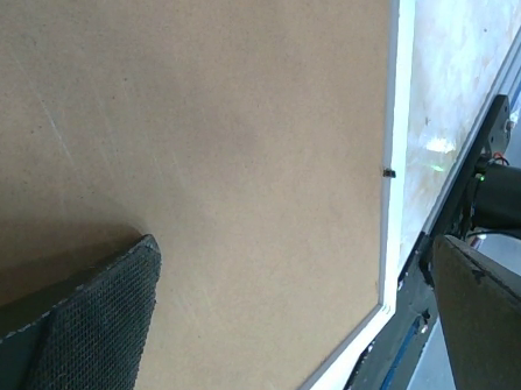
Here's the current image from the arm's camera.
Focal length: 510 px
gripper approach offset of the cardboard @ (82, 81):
1.6 cm
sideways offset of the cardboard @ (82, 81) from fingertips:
left 5.1 cm
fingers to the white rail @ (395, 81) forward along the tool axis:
11.6 cm
